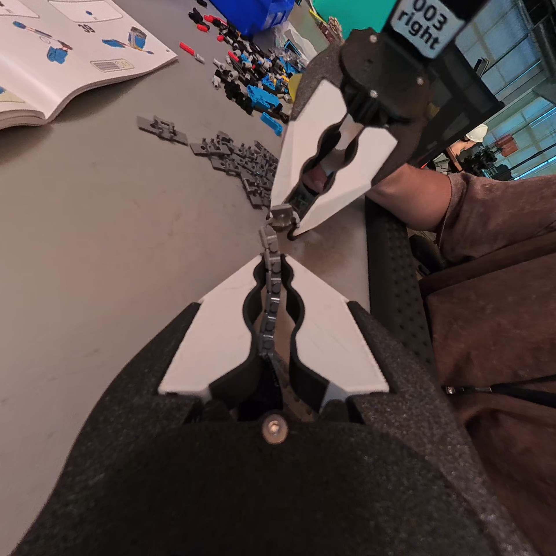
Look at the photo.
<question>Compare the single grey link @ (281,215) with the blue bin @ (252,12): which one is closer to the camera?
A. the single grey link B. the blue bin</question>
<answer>A</answer>
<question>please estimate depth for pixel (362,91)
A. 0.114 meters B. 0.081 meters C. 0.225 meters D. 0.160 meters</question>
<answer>D</answer>
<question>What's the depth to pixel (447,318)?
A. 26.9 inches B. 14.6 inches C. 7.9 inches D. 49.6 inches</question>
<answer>B</answer>
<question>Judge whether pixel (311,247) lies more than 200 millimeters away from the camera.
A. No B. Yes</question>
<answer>B</answer>
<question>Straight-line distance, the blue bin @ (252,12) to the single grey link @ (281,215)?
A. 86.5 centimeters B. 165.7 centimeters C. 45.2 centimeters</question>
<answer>C</answer>
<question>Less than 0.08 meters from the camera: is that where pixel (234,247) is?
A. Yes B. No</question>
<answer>B</answer>
